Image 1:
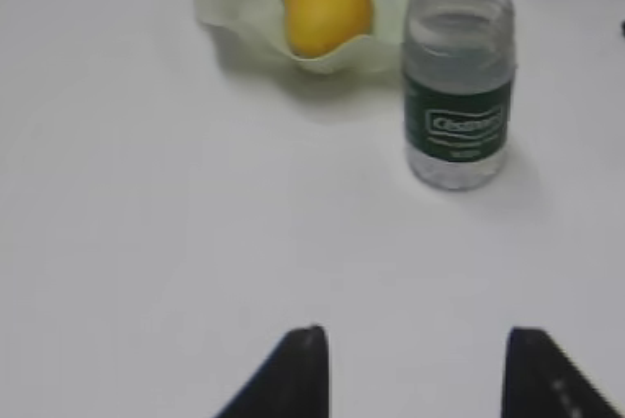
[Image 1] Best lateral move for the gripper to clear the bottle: left.
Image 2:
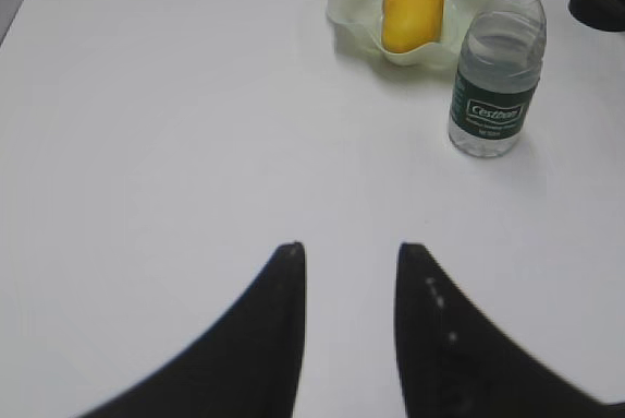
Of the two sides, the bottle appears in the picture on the right.
